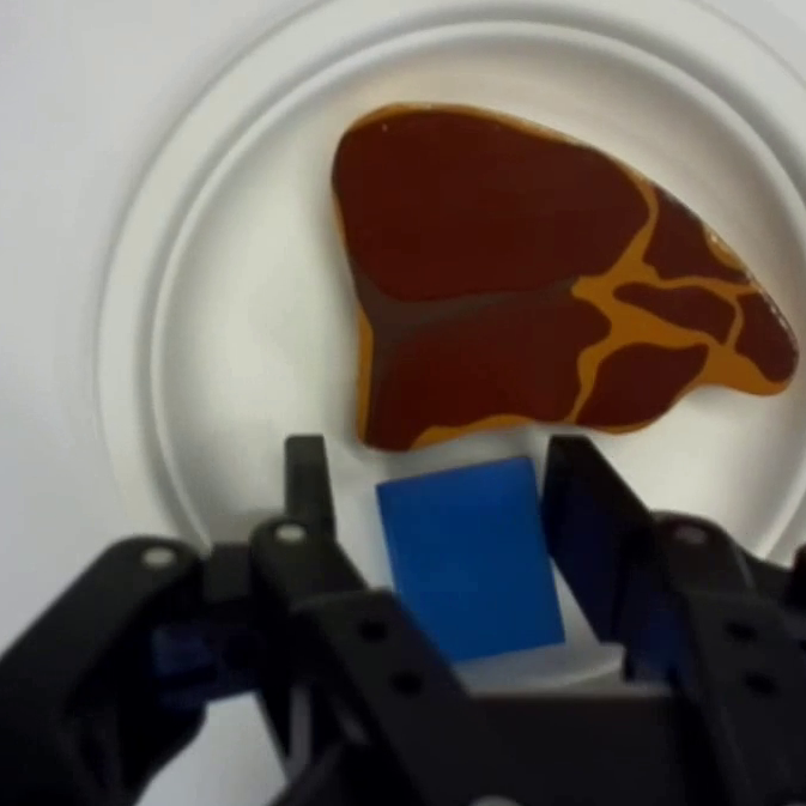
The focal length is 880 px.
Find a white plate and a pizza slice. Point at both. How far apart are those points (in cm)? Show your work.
White plate: at (131, 317), depth ≈ 18.4 cm
Pizza slice: at (495, 283), depth ≈ 17.9 cm
Gap in the image plane ≈ 7.5 cm
Depth gap = 18.4 - 17.9 = 0.5 cm
Total distance = sqrt(gap in the image plane^2 + depth gap^2) = sqrt(7.5^2 + 0.5^2) = 7.5 cm
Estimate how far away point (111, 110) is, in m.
0.178
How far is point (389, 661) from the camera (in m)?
0.092
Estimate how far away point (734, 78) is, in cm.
17.2
